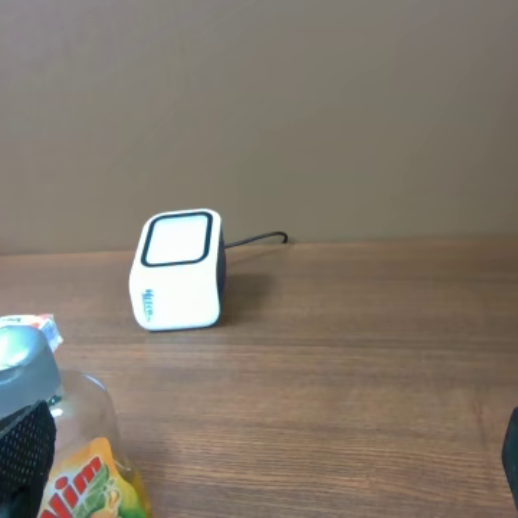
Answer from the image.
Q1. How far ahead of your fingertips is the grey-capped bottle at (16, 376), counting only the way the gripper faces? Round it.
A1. 7 centimetres

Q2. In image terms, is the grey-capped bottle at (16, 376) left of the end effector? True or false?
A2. true

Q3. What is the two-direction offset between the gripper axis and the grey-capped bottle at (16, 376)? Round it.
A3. left by 10 centimetres; down by 4 centimetres

